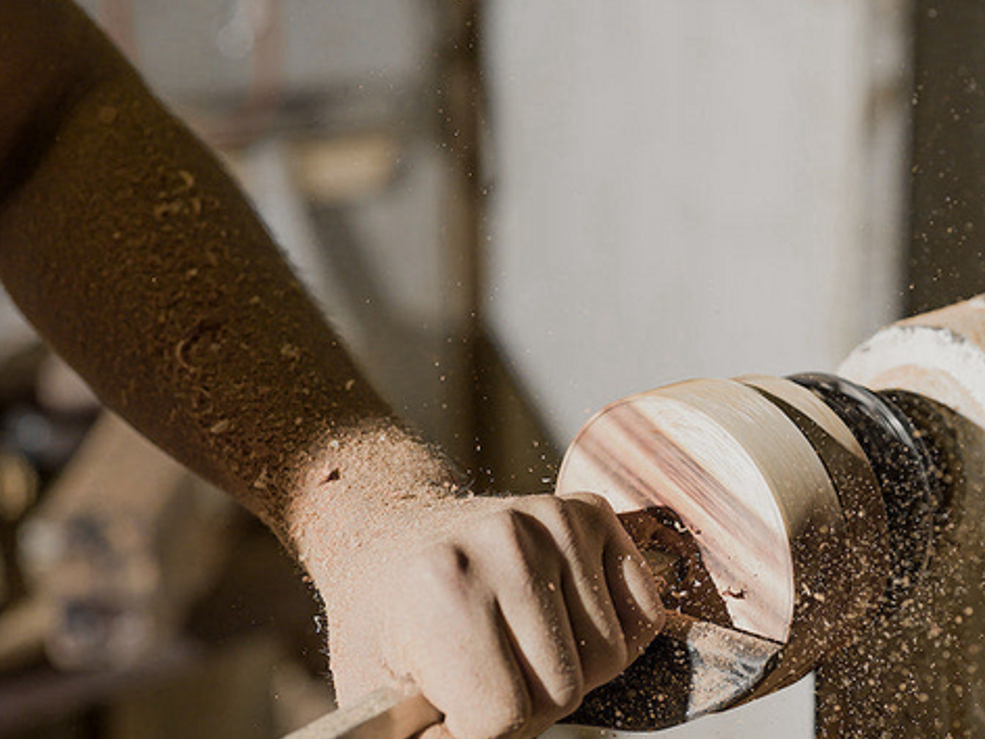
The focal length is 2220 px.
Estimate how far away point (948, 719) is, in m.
0.786
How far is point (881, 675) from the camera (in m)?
0.788
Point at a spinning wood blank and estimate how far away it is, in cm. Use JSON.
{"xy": [746, 508], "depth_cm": 68.0}
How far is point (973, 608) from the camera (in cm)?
77.1
